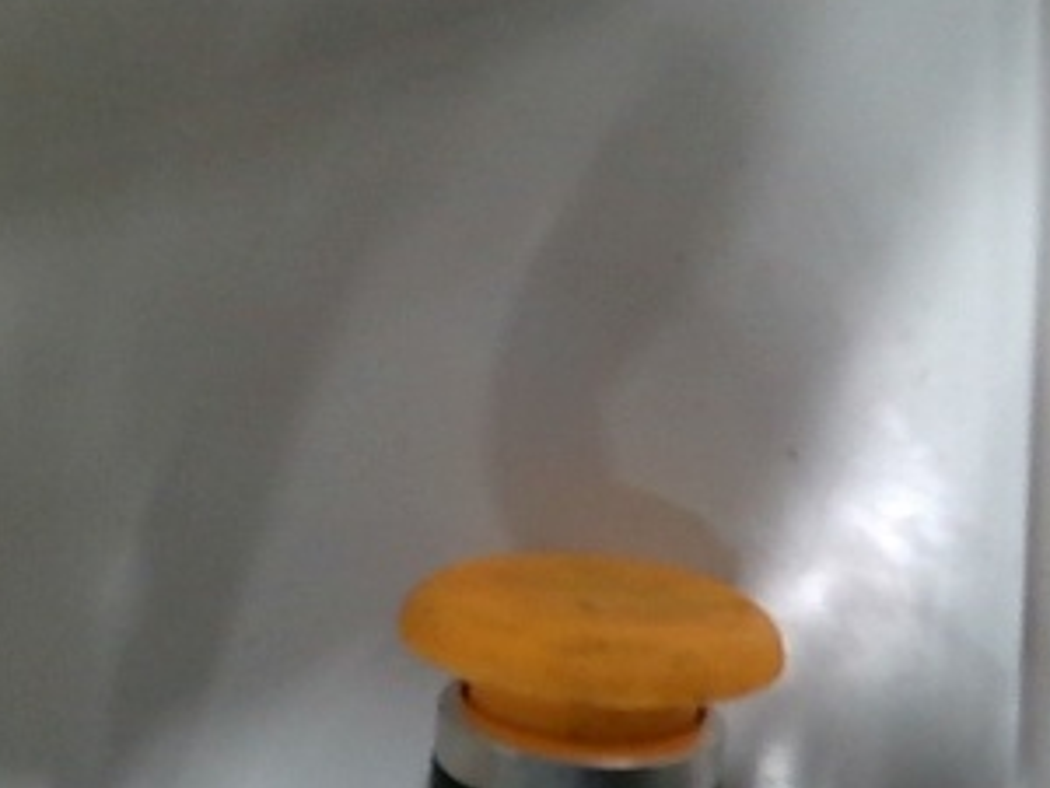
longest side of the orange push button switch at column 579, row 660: 0.04 metres.
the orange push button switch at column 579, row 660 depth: 0.13 metres.
